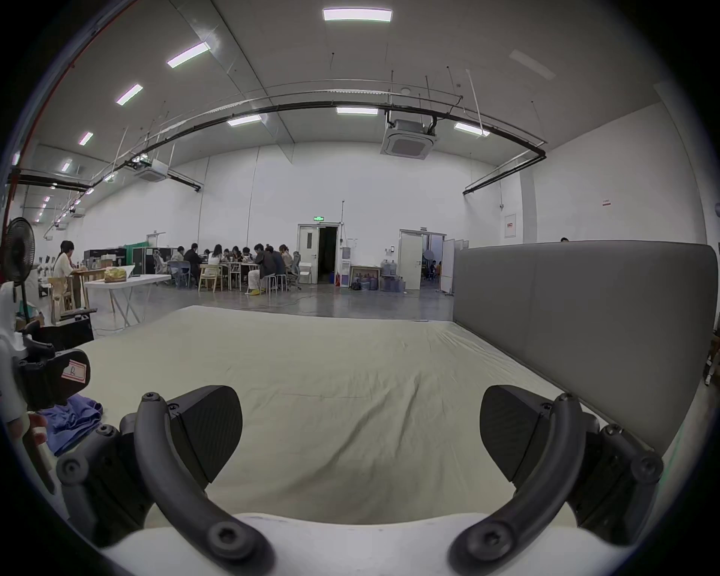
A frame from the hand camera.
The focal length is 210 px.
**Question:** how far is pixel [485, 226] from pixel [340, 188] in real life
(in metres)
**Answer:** 5.8 m

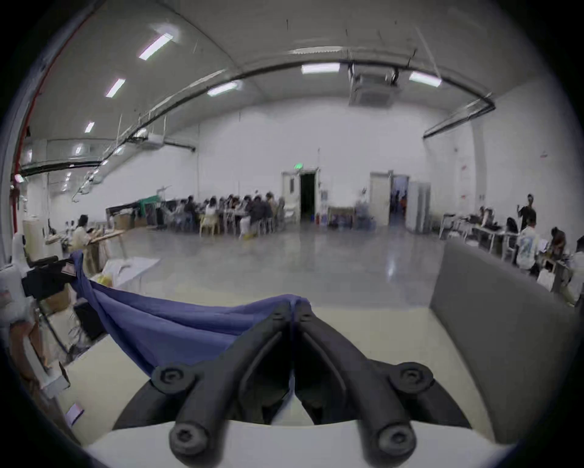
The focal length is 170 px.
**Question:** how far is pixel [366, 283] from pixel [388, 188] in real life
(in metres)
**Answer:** 5.3 m

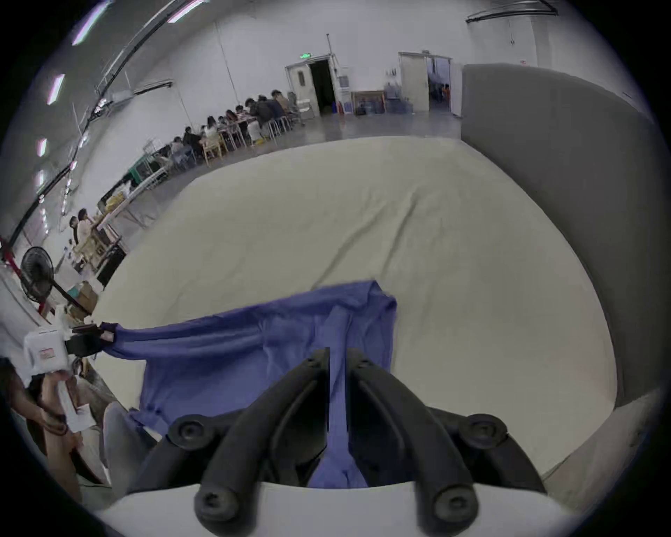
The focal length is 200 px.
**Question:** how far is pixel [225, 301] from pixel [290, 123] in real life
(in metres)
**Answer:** 5.9 m

